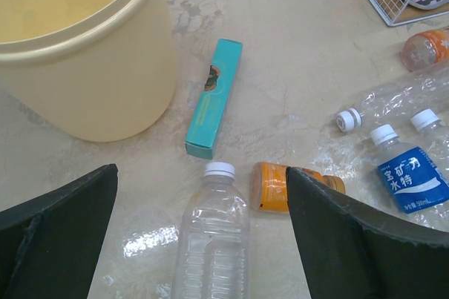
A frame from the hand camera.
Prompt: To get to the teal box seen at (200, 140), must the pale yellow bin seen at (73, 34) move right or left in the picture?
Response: right

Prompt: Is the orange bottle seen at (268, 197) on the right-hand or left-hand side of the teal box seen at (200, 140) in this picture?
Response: right

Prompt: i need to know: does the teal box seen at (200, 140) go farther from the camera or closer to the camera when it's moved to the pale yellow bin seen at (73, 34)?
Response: closer

